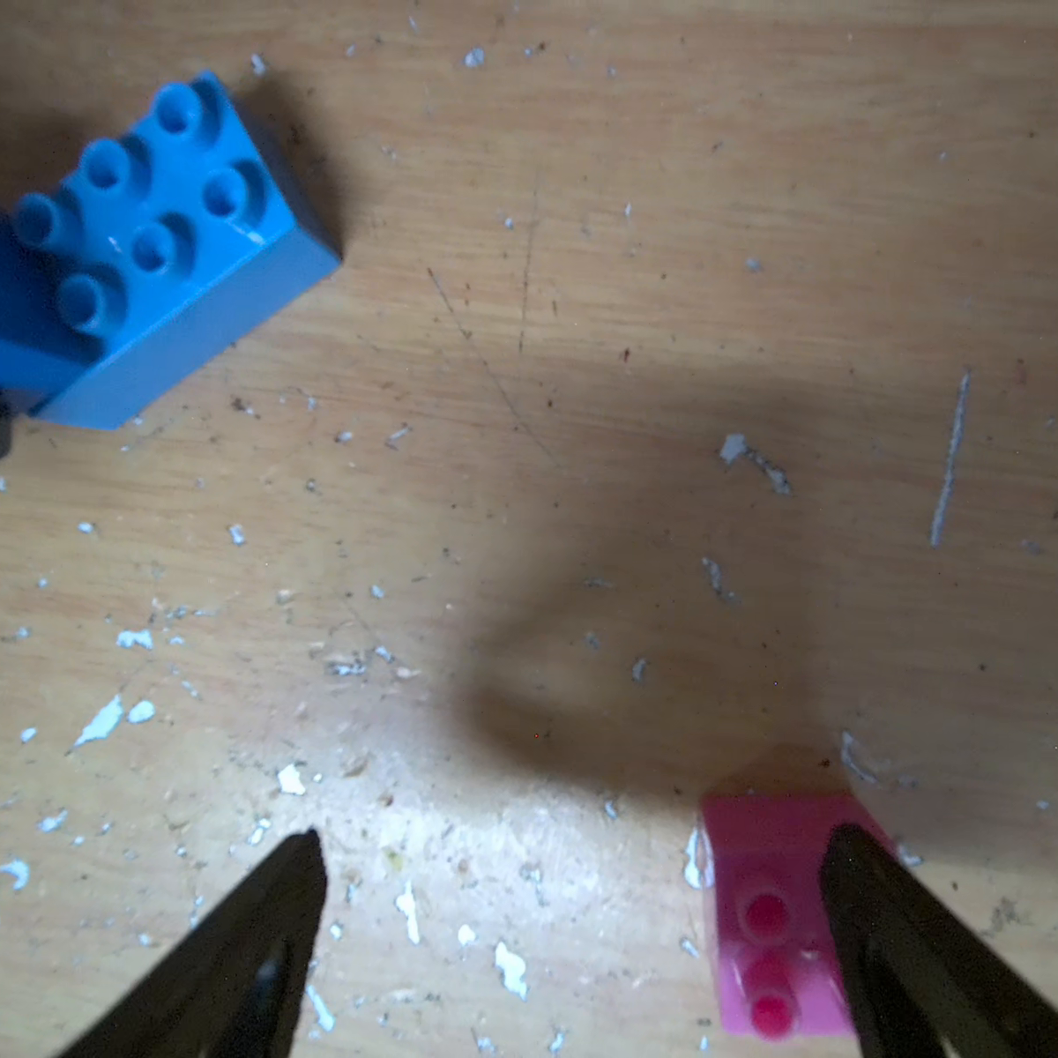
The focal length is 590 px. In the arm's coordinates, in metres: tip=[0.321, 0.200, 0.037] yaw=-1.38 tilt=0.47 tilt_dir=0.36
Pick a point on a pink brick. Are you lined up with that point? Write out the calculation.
Pink brick: pixel (764, 907)
Going straight down, the gripper lands at: (570, 782)
Error right in the picture ~ 0.035 m
Error up in the picture ~ -0.010 m
Picture right, in the arm's axes = (cos(yaw), sin(yaw)) = (cos(-1.38), sin(-1.38)) = (0.190, -0.982)
Picture up, in the arm's axes = (-sin(yaw), cos(yaw)) = (0.982, 0.190)
Move = error right * picture right + error up * picture up = 0.035 * (0.190, -0.982) + (-0.010) * (0.982, 0.190) = (-0.003, -0.036) m
Target = tip + move = (0.321, 0.200) + (-0.003, -0.036) = (0.318, 0.164) m
Length of the move = sqrt((-0.003)**2 + (-0.036)**2) = 0.036 m
Lined up (within 0.02 m)? 0.036 >= 0.02, so no
